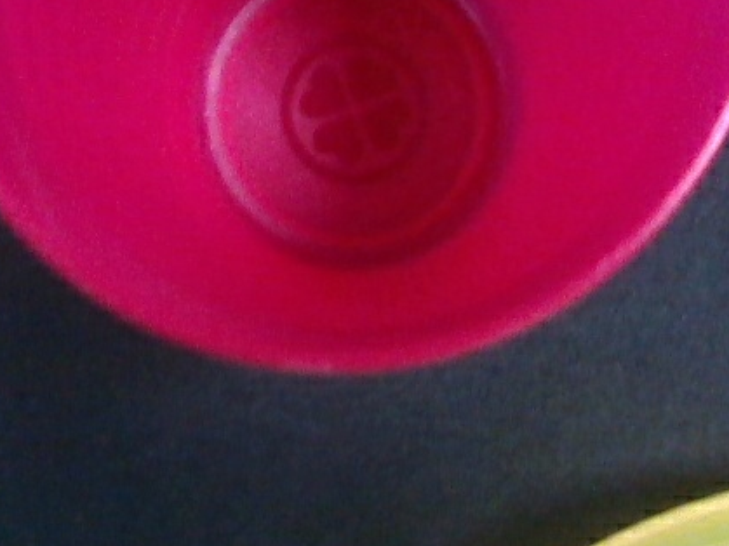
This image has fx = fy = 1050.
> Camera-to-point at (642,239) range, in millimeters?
about 92 millimeters
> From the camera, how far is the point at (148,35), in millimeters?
about 150 millimeters
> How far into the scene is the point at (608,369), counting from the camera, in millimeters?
about 177 millimeters
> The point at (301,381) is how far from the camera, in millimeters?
about 178 millimeters
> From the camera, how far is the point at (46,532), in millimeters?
about 177 millimeters
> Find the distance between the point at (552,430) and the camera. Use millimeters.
about 177 millimeters
